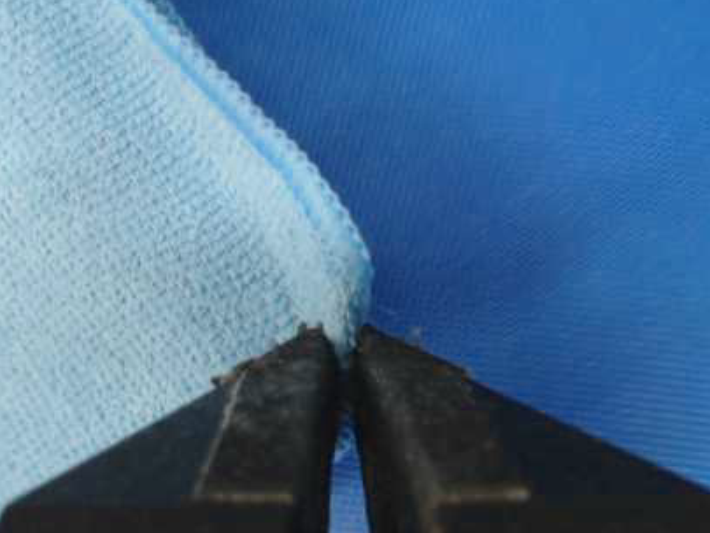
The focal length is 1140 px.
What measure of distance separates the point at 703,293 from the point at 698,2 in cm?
5.0

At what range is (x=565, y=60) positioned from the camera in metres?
0.20

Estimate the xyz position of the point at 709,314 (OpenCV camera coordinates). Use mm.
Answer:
(58, 8, 188)

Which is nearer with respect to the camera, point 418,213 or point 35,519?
point 35,519

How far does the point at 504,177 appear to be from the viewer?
0.631ft

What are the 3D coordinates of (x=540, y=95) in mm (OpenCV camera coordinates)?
(31, -29, 195)

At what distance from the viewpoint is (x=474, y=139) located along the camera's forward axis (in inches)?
7.61

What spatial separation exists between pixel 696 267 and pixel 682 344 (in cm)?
1.3

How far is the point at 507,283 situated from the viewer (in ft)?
0.62

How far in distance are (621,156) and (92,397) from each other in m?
0.10

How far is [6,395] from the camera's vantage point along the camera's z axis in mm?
180

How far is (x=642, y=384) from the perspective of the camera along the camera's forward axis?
18.5 centimetres

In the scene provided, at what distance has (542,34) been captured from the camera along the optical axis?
197 millimetres

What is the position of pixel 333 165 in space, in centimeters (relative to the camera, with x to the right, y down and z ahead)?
(-0.4, -1.7, 19.3)

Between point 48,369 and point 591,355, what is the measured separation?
0.09m

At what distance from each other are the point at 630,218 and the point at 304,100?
58mm

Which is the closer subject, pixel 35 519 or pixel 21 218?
pixel 35 519

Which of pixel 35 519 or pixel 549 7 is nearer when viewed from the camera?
pixel 35 519

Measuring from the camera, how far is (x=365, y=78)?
19.5 centimetres

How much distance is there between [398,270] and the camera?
0.19 m
